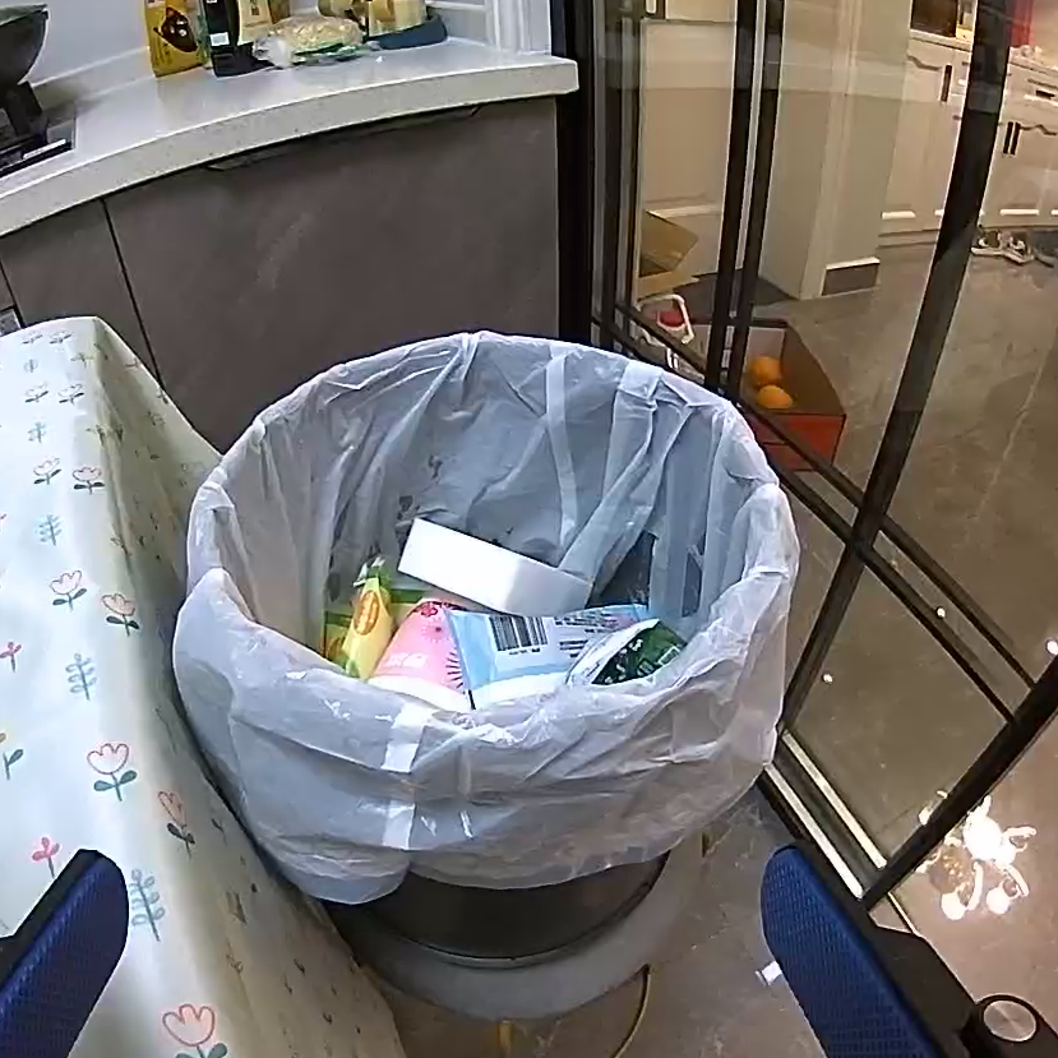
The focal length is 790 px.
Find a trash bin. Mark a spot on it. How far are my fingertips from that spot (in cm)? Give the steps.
Where the fingertips would meet: at (453, 856), depth ≈ 12.9 cm
Trash bin: at (479, 749), depth ≈ 23.6 cm
Forward = object depth - fingertip depth = 23.6 - 12.9 = 10.7 cm
Right of the fingertips ≈ 0.9 cm
Down from the fingertips ≈ -0.3 cm
Distance = √(forward² + right² + down²) = √(10.7² + 0.9² + (-0.3)²) = 10.7 cm
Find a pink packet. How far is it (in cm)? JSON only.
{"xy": [424, 650], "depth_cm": 40.6}
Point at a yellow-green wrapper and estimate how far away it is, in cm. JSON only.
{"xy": [365, 618], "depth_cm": 42.5}
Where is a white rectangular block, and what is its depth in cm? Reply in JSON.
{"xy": [493, 567], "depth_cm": 40.2}
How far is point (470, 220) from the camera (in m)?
0.821
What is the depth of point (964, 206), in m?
0.429
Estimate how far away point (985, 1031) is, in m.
0.061
